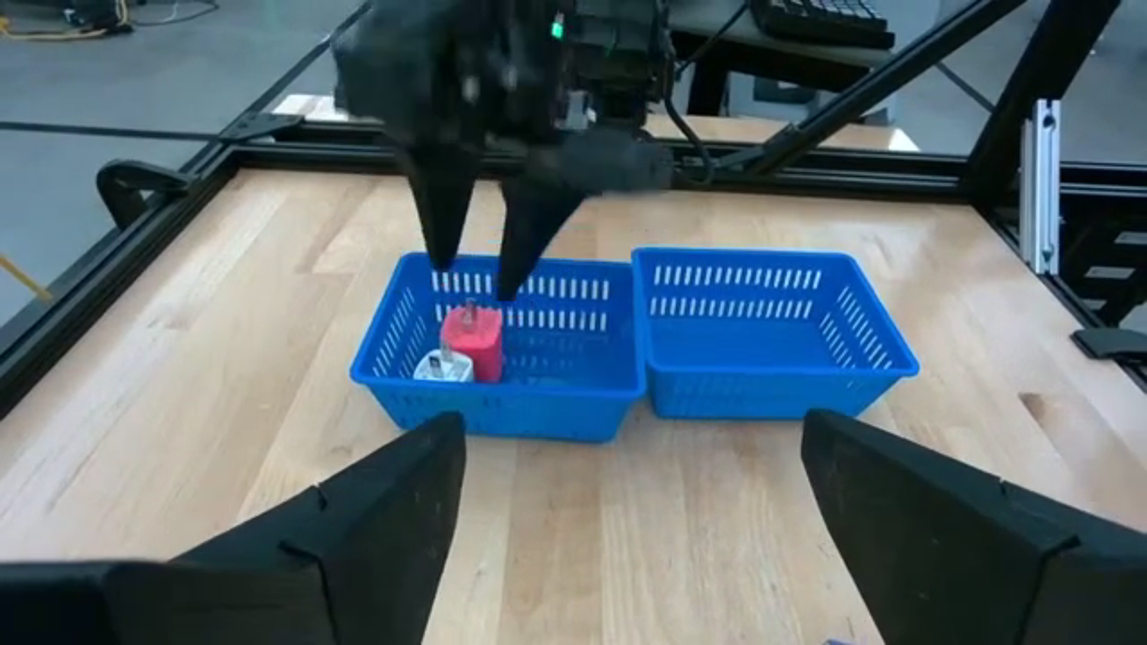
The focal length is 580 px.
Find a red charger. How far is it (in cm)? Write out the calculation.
Location: (472, 325)
Edges: (443, 341), (500, 341)
Span in pixels = 500 - 443 = 57 px
Real span ≈ 3.3 cm
Depth = focal length × real span / span in pixels = 580 × 3.3 / 57 = 33.6 cm
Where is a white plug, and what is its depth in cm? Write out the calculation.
Location: (443, 366)
Edges: (420, 363), (472, 366)
Span in pixels = √((472 - 420)² + (366 - 363)²) = 52 px
Real span ≈ 2.9 cm
Depth = focal length × real span / span in pixels = 580 × 2.9 / 52 = 32.3 cm
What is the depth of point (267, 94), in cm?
266.3
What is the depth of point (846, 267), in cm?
38.8
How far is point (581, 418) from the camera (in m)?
0.309
